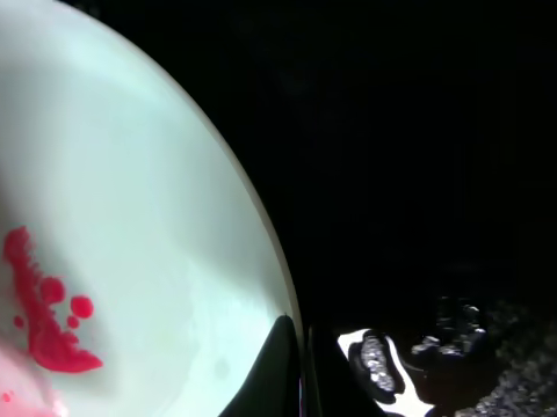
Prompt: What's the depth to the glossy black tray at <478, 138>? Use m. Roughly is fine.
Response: about 0.08m

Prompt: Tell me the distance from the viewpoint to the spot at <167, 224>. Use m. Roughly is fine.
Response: about 0.12m

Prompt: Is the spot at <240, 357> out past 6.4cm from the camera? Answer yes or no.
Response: yes

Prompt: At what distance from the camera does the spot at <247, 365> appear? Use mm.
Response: about 117mm

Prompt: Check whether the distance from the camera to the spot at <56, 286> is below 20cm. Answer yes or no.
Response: yes

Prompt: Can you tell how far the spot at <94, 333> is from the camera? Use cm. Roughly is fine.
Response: about 13cm

